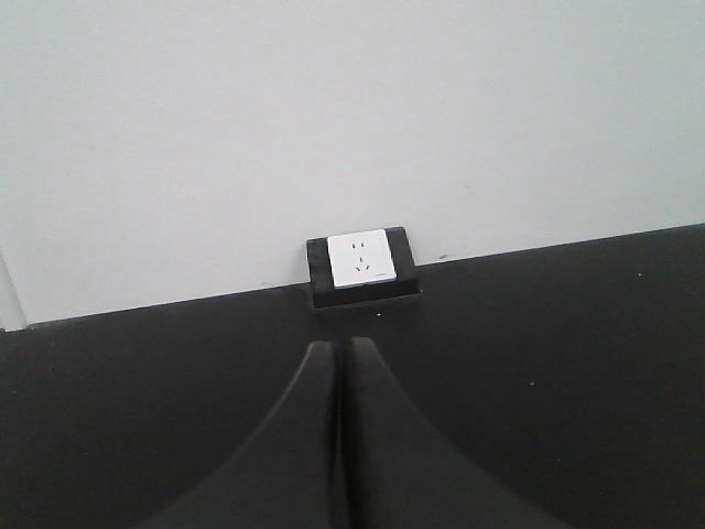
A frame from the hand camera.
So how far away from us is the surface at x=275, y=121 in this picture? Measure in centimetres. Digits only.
72.5
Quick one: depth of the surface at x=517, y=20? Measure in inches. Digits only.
27.6
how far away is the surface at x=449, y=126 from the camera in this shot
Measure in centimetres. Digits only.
74.8
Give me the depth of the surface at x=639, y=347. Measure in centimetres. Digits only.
57.0
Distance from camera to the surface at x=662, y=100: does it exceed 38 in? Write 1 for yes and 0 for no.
0
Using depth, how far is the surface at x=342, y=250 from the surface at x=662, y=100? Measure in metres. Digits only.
0.492
